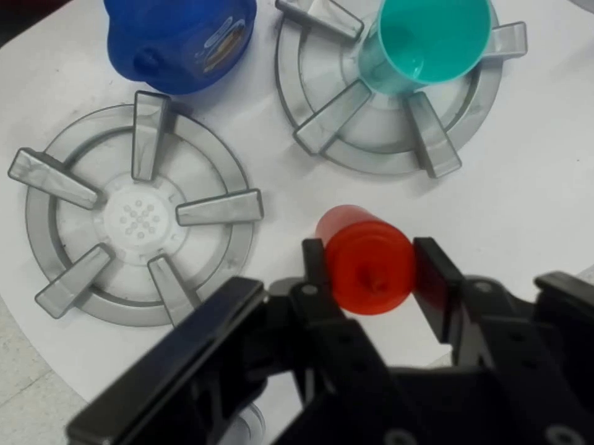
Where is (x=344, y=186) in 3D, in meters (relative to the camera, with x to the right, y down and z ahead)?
(0.029, -0.022, 0.276)

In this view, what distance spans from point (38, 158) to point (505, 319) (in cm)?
23.9

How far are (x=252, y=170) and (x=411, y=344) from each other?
0.152 metres

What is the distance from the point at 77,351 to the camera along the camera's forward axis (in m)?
0.283

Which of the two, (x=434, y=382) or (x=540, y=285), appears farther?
(x=540, y=285)

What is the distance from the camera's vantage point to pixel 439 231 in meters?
0.282

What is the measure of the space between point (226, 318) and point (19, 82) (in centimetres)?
23.6

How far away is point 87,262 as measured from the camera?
0.843 ft

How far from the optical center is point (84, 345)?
0.283 m

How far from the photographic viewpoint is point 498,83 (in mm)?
262

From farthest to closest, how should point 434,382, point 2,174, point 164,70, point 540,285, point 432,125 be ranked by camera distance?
point 2,174, point 432,125, point 164,70, point 540,285, point 434,382

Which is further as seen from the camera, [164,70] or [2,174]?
[2,174]

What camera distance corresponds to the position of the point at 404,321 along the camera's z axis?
11.56 inches

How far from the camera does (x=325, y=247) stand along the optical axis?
168mm

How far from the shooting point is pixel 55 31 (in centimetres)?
26.0

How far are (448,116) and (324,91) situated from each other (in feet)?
0.242

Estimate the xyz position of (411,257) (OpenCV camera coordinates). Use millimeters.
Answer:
(42, 13, 166)

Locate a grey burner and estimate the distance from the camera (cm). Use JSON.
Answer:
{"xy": [138, 217], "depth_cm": 26.3}
